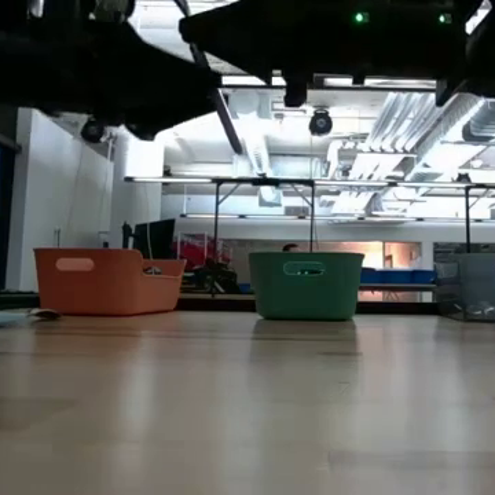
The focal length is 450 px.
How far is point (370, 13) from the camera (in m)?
0.32
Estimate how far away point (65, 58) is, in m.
0.26
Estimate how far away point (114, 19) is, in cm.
29.2
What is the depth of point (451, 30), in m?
0.32
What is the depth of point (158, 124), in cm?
37.8
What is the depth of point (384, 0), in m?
0.32
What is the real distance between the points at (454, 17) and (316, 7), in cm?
9.8
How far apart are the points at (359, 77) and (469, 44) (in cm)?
8.7
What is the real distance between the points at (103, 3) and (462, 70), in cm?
27.1
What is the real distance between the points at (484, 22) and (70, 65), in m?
0.28
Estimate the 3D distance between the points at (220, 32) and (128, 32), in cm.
6.7
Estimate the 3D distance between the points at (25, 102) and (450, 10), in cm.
31.8
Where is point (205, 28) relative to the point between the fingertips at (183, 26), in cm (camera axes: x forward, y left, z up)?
-1.1, -1.9, -0.6
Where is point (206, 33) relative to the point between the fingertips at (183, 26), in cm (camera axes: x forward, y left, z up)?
-1.1, -2.0, -1.1
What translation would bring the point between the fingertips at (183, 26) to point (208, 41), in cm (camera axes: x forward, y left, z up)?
-0.8, -2.1, -1.5
